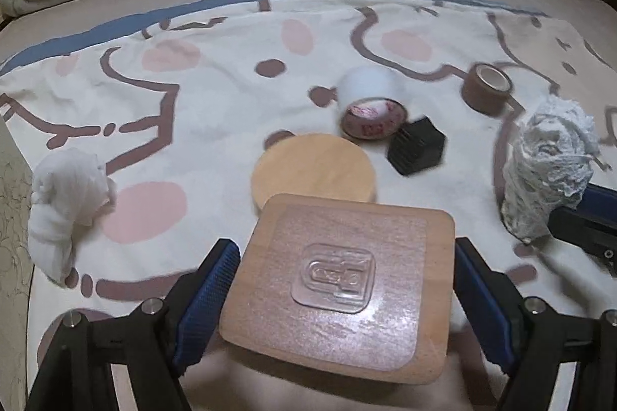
(1) If a cover slid in from the right edge of the image, would the white tape roll be hidden before or after the white tissue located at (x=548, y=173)?
A) after
B) before
Solution: A) after
(2) Would the white tape roll need a longer hook than the square wooden lid to pull it in to the camera?
A) yes
B) no
Solution: A) yes
(3) Turn the picture a full 360 degrees. Is the white tissue now to the left or right of the round wooden disc?
A) right
B) left
Solution: A) right
(4) Consider two claims. First: the round wooden disc is farther from the lens than the square wooden lid. Second: the square wooden lid is farther from the lens than the round wooden disc. Which one is wrong, the second claim or the first claim?
A) the first claim
B) the second claim
Solution: B) the second claim
